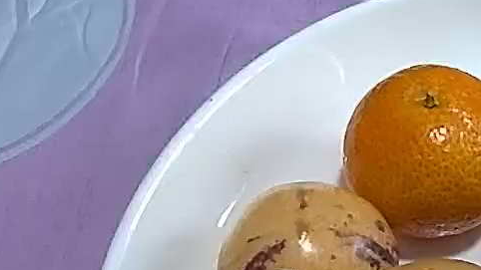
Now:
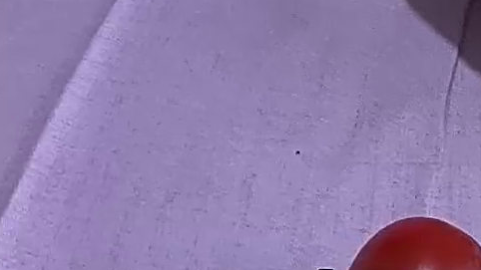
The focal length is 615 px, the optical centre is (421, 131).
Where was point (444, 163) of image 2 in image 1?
out of view
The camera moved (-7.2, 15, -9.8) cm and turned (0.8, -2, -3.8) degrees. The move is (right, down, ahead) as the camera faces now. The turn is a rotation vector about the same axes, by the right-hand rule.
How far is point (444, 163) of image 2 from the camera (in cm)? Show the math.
Same point in image 1: out of view, so can't triangulate
Depth by eye: about 17.0 cm
